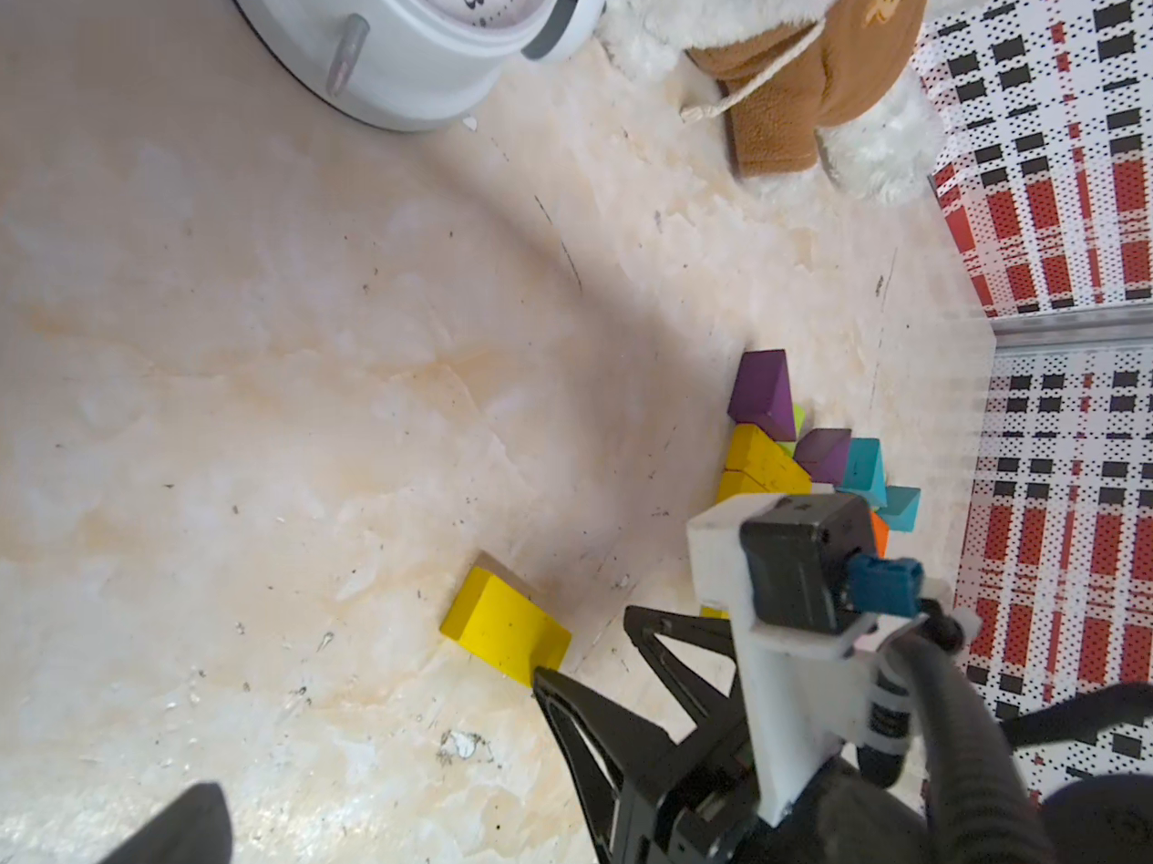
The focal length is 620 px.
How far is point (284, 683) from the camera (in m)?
0.215
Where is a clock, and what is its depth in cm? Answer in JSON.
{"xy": [427, 72], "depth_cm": 19.9}
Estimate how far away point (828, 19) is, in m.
0.303
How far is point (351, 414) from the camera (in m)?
0.225
